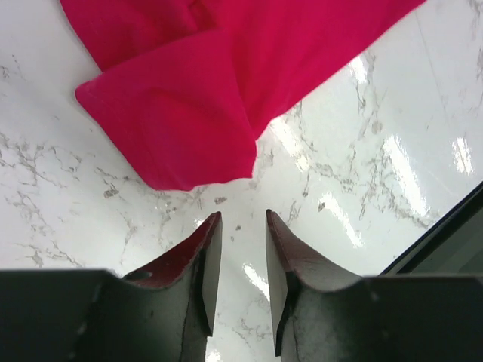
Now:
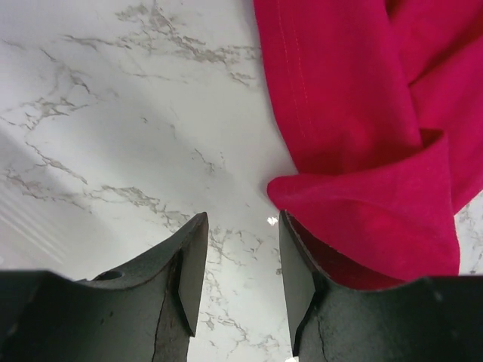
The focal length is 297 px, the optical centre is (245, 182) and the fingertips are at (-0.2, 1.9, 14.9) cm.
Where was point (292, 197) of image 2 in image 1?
[100, 98]
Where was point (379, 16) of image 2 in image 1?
out of view
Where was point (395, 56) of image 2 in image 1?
out of view
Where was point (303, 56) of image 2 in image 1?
out of view
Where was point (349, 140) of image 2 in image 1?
[137, 32]
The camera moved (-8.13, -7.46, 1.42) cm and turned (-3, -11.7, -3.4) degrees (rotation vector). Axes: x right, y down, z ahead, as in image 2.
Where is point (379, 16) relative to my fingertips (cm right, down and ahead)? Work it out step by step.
Same point in image 1: out of view, so can't triangulate
Depth ≈ 13.2 cm
Right of the camera ≈ 6.1 cm
Down from the camera ≈ -7.5 cm
Offset = (right, down, depth) - fingertips = (6.1, -7.5, 13.2) - (-0.2, 1.9, 14.9) = (6.3, -9.4, -1.7) cm
Would the fingertips close on that exact spot? no
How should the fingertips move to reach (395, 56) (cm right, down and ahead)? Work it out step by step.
Same point in image 1: out of view, so can't triangulate
Depth ≈ 13.7 cm
Right of the camera = (x - centre x) · depth / focal length = (395 - 245) · 13.7 / 297 = 6.9 cm
Down from the camera = (y - centre y) · depth / focal length = (56 - 182) · 13.7 / 297 = -5.8 cm
Offset = (right, down, depth) - fingertips = (6.9, -5.8, 13.7) - (-0.2, 1.9, 14.9) = (7.1, -7.7, -1.2) cm
Would the fingertips close on that exact spot? no
